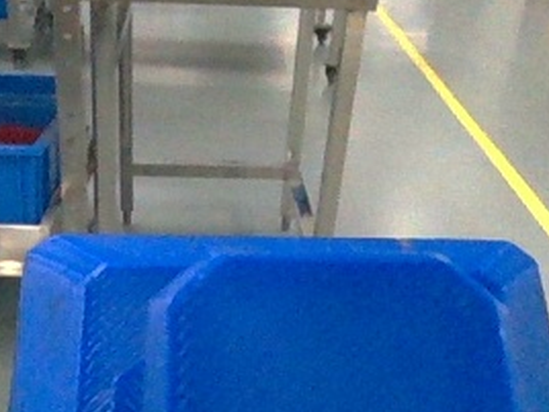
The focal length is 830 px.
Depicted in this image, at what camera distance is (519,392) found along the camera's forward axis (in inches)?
2.60

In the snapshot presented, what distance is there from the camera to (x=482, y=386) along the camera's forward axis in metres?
0.065

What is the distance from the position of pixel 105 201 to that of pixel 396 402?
179.9cm

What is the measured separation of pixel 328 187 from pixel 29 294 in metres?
1.753

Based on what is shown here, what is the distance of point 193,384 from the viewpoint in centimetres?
6.1

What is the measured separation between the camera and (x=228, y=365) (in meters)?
0.062

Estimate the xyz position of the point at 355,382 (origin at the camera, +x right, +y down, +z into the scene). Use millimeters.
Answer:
(6, 14, 64)

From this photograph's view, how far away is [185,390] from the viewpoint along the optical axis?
6.0 centimetres

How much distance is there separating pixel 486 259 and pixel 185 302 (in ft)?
0.088

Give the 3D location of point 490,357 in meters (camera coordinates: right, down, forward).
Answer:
(0.017, 0.012, 0.067)

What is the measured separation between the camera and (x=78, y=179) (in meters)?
1.674

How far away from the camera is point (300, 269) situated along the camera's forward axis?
0.066 m

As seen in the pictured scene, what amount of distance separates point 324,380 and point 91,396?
1.8 centimetres

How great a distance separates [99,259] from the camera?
0.069 meters

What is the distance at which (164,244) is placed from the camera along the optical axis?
7.0 cm

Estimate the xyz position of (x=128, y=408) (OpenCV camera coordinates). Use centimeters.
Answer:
(-1.1, 1.6, 6.3)
